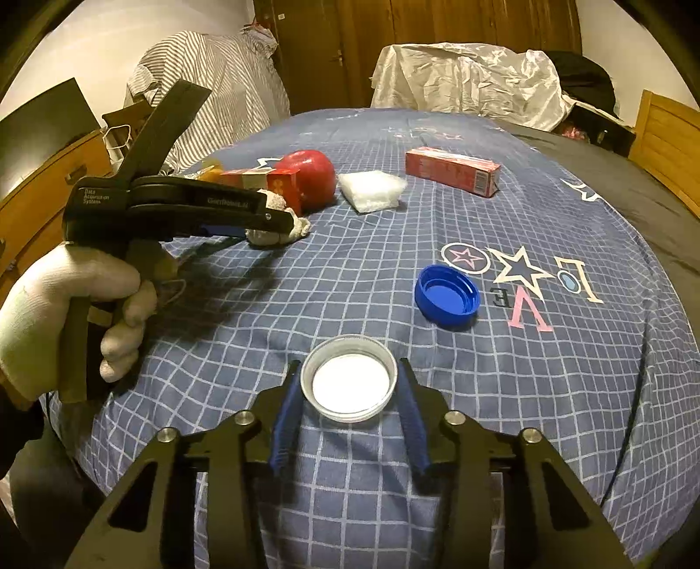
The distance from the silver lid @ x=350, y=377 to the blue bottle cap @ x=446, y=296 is 7.5 centimetres.
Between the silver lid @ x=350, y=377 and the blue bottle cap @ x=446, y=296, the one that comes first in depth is the silver lid.
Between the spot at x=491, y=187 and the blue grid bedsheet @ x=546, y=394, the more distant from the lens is the spot at x=491, y=187.
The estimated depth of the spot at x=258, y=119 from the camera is 133.8 centimetres.
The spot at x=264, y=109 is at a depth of 141.1 centimetres.
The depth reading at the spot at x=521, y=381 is 11.0 centimetres.
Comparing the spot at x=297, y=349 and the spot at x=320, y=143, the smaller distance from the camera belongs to the spot at x=297, y=349.
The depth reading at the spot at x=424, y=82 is 100.4 centimetres.
